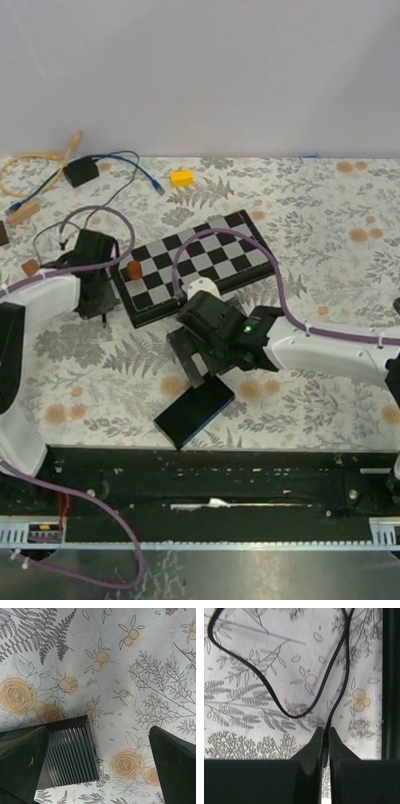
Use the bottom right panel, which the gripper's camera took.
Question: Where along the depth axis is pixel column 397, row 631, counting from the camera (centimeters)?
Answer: 10.0 centimeters

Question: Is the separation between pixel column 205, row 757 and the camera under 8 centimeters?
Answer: no

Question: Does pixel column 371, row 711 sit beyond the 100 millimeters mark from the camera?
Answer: yes

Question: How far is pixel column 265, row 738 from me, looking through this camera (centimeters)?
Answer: 15.6 centimeters

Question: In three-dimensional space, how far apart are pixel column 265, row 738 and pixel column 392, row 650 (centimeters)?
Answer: 11.1 centimeters

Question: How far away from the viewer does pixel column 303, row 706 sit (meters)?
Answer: 0.145 meters

